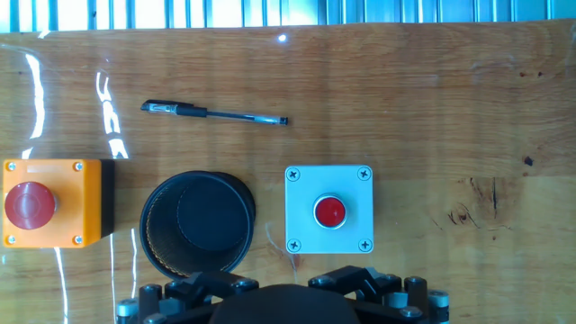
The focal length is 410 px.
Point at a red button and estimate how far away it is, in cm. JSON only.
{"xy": [29, 202], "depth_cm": 33.1}
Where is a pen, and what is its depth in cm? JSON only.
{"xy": [155, 106], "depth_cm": 41.2}
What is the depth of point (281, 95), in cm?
42.3
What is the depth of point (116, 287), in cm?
41.9
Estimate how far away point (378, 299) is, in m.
0.15
